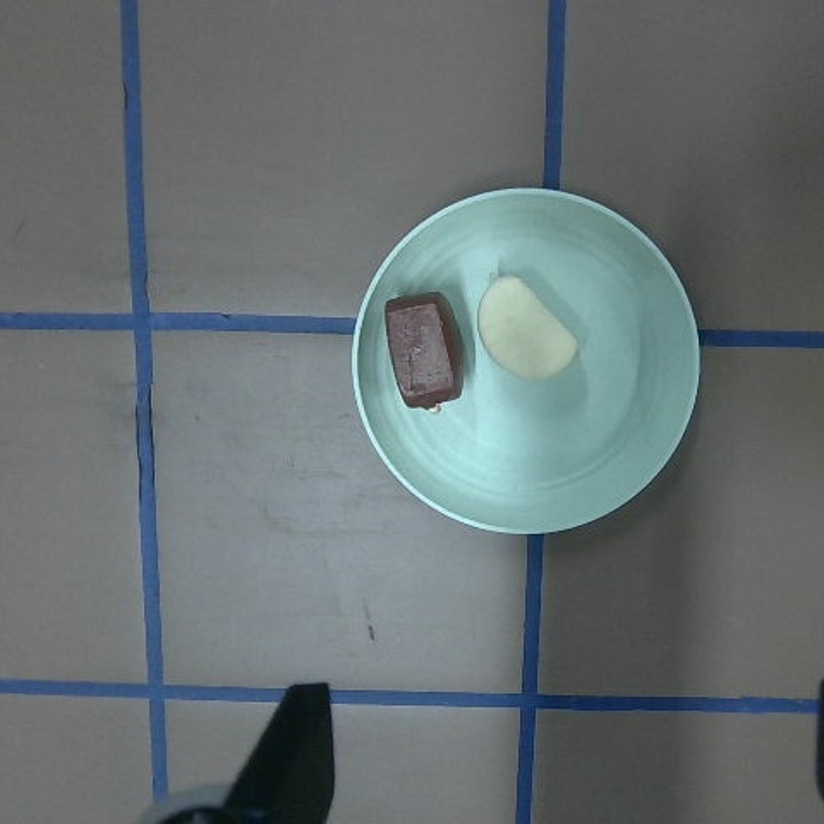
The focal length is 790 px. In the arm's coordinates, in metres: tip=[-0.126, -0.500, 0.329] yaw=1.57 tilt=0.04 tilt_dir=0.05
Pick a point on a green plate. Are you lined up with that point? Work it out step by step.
Green plate: pixel (521, 455)
Spot straight below the gripper: (526, 428)
Gap right in the image ≈ -0.004 m
Gap up in the image ≈ -0.016 m
Image right, in the arm's axes = (cos(yaw), sin(yaw)) = (cos(1.57), sin(1.57)) = (0.001, 1.000)
Image up, in the arm's axes = (-sin(yaw), cos(yaw)) = (-1.000, 0.001)
Move = gap right × image right + gap up × image up = -0.004 × (0.001, 1.000) + (-0.016) × (-1.000, 0.001) = (0.016, -0.004) m
New position = tip + move = (-0.126, -0.500) + (0.016, -0.004) = (-0.110, -0.504) m
Length of the move = √(0.016² + (-0.004)²) = 0.016 m
Lined up (within 0.02 m)? 0.016 < 0.02, so yes
